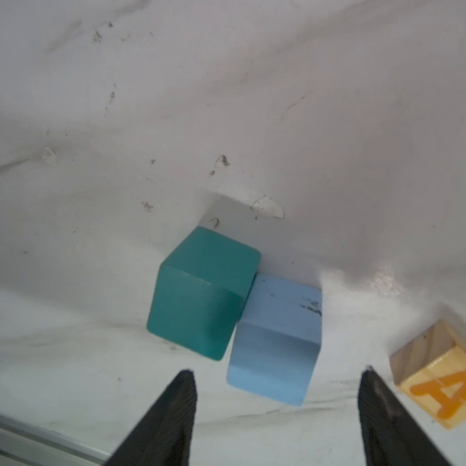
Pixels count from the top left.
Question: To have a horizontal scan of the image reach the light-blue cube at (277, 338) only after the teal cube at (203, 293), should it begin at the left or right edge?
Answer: left

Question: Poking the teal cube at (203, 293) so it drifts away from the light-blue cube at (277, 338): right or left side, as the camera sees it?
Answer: right

